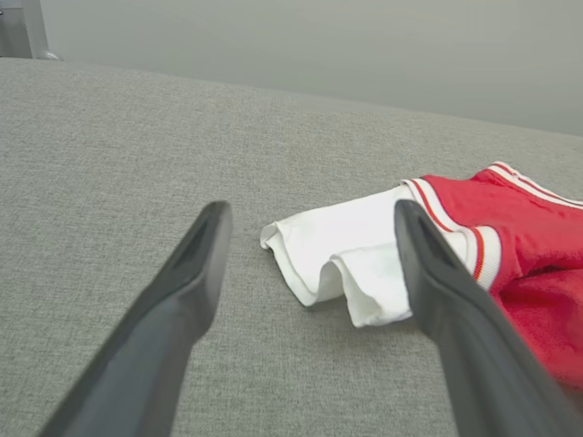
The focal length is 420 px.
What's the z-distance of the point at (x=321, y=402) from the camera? Roughly 185 millimeters
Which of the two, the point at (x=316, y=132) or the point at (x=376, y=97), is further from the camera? The point at (x=376, y=97)
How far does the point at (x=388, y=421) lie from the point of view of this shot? Roughly 184 millimeters
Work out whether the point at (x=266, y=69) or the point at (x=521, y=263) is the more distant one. The point at (x=266, y=69)
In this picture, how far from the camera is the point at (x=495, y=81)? Roughly 620 millimeters
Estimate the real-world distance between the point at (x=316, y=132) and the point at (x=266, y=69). Roughly 331 millimeters
